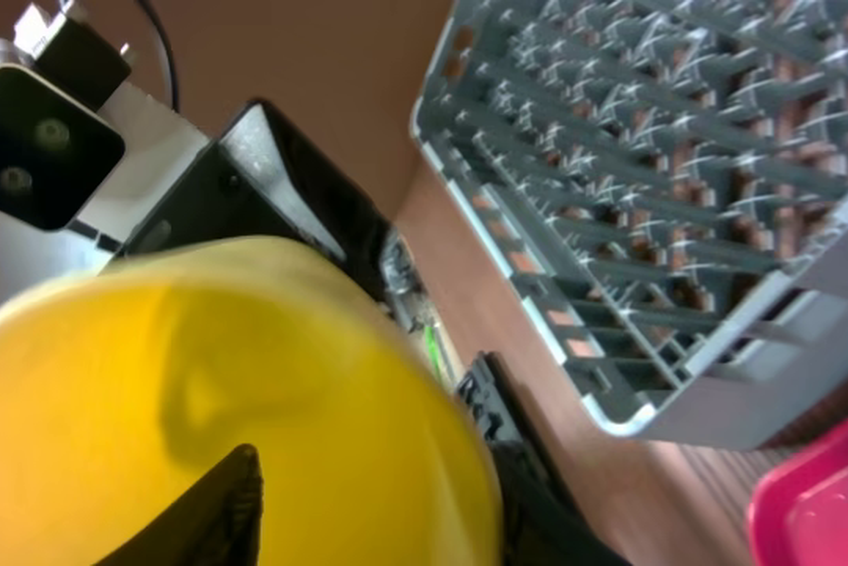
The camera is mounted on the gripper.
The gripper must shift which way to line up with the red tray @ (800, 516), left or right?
right
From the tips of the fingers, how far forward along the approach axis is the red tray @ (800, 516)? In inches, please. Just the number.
5.5
